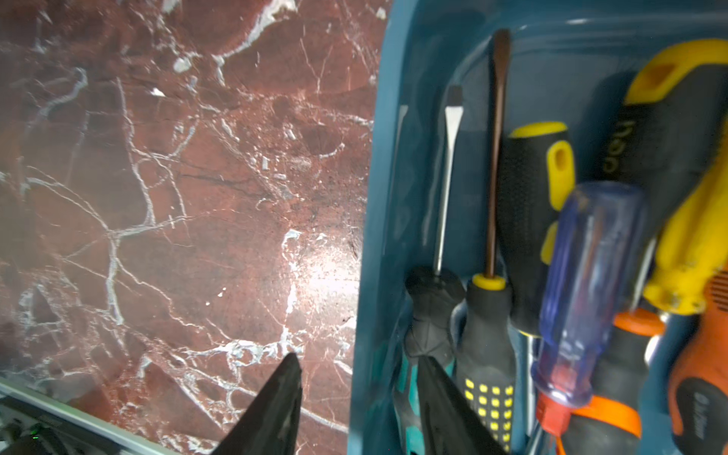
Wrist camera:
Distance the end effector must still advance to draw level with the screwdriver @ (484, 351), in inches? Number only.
0.6
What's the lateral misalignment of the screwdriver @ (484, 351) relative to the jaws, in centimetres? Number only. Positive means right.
5.5
